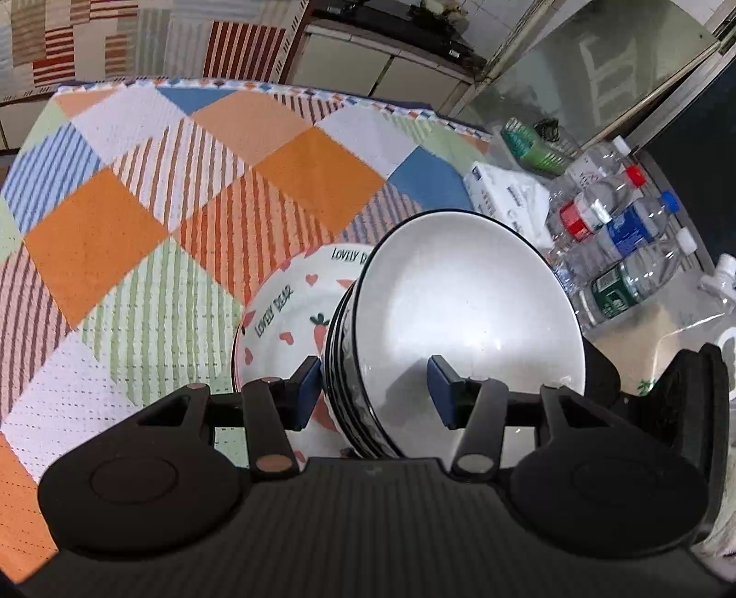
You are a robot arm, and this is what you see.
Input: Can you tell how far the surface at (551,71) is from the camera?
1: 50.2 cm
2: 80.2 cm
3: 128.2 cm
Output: 2
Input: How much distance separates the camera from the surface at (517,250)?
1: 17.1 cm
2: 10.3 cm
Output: 1
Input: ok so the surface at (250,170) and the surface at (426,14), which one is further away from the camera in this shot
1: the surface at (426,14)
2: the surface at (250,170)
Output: 1
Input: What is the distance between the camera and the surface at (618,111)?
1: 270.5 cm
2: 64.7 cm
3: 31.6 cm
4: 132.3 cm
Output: 2
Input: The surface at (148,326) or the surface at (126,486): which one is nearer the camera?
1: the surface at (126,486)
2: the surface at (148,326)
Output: 1
